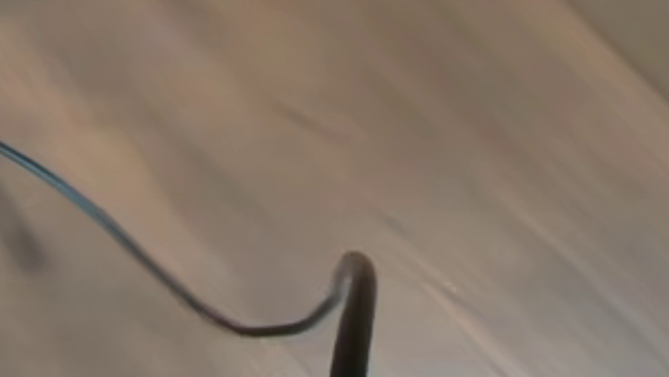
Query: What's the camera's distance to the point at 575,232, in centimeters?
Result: roughly 54.6 centimeters
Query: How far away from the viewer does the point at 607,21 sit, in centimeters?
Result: roughly 61.4 centimeters
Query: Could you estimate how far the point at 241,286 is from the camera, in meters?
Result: roughly 0.499 meters
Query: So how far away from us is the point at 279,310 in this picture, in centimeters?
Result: roughly 49.5 centimeters
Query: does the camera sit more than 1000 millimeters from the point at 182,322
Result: no
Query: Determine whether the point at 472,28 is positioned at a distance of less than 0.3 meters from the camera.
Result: no
